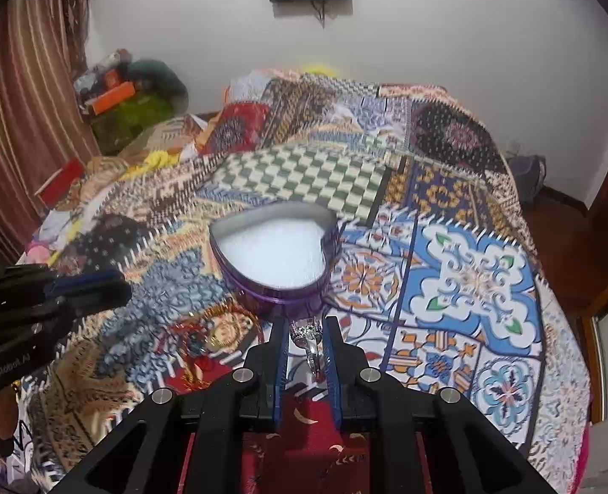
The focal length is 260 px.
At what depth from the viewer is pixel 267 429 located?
63 mm

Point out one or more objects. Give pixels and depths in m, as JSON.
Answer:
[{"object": "patchwork bedspread", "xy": [458, 277], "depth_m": 0.195}]

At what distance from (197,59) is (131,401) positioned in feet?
5.902

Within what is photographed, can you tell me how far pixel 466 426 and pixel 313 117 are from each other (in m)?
0.605

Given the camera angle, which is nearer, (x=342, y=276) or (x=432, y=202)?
(x=342, y=276)

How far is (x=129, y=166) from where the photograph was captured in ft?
2.713

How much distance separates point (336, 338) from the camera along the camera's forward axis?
0.100 meters

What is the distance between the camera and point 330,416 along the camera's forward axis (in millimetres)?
108

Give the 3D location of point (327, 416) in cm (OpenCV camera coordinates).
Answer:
(1.2, 8.2, 10.8)

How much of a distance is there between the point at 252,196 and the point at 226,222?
0.085 m

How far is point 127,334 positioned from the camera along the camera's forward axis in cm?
15.7

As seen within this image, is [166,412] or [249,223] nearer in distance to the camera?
[166,412]

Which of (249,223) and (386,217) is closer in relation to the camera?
(249,223)

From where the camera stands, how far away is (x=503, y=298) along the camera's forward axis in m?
0.174

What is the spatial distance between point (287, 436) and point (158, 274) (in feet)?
0.562

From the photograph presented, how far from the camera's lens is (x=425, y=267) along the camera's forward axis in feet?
0.669

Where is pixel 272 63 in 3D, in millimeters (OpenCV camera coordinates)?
(-173, -1053, 1221)

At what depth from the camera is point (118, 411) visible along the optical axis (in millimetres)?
104
